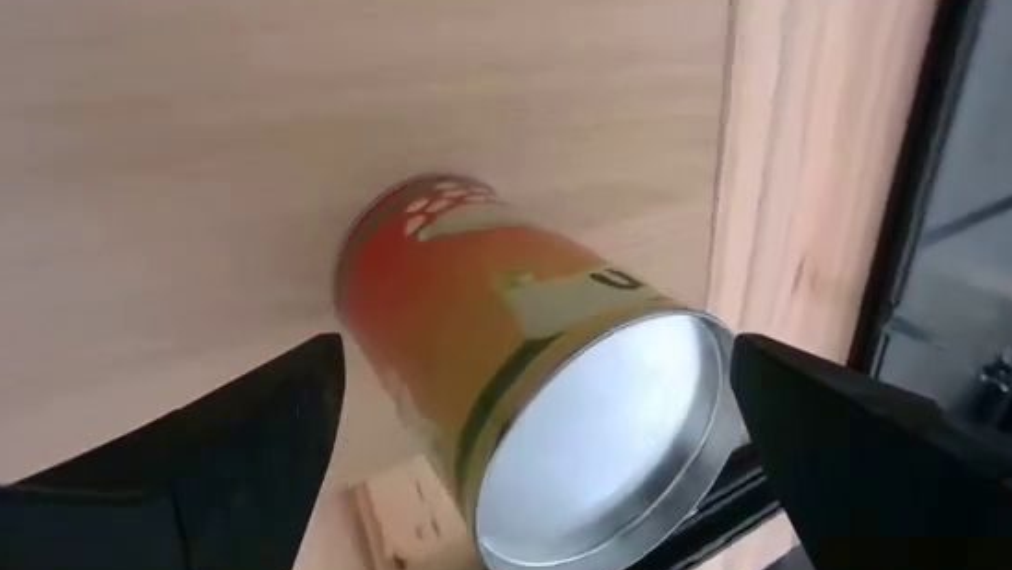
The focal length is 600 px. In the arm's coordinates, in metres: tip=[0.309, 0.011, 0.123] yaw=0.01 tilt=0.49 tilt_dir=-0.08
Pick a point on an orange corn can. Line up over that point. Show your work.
Orange corn can: at (515, 360)
Going straight down, the gripper lands at: (527, 335)
Error right in the image ≈ -0.003 m
Error up in the image ≈ -0.003 m
Image right, in the arm's axes = (cos(yaw), sin(yaw)) = (cos(0.01), sin(0.01)) = (1.000, 0.010)
Image up, in the arm's axes = (-sin(yaw), cos(yaw)) = (-0.010, 1.000)
Move = error right × image right + error up × image up = -0.003 × (1.000, 0.010) + (-0.003) × (-0.010, 1.000) = (-0.003, -0.003) m
New position = tip + move = (0.309, 0.011) + (-0.003, -0.003) = (0.306, 0.008) m
Distance to move = √((-0.003)² + (-0.003)²) = 0.004 m
Lined up to begin with (within 0.02 m)? 0.004 < 0.02, so yes
